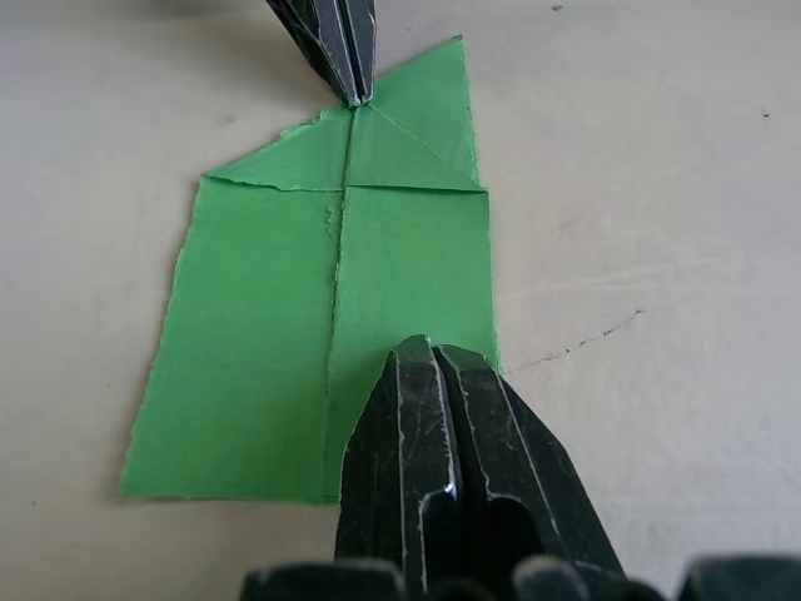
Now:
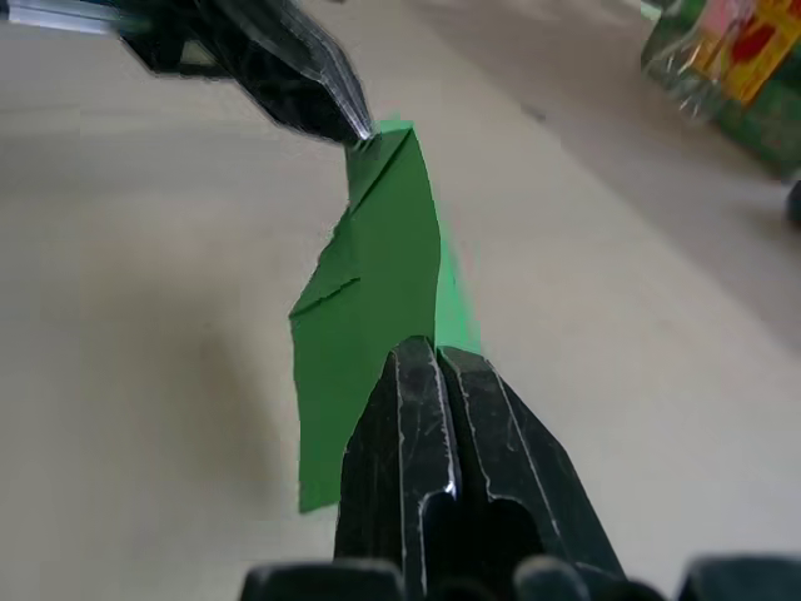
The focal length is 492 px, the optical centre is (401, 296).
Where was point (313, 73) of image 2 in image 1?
moved
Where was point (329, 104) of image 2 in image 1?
moved
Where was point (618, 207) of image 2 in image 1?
out of view
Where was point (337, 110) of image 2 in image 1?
moved
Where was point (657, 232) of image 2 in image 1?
out of view
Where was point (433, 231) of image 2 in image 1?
moved
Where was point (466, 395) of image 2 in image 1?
on the gripper
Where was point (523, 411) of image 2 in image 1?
on the gripper
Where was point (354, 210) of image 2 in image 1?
moved
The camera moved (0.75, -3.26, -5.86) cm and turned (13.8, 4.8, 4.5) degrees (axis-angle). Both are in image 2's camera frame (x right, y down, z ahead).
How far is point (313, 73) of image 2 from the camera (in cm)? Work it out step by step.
In image 1: it moved, so can't triangulate
Estimated depth ≈ 13.0 cm
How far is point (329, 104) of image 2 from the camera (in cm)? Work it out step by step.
In image 1: it moved, so can't triangulate
Estimated depth ≈ 13.5 cm
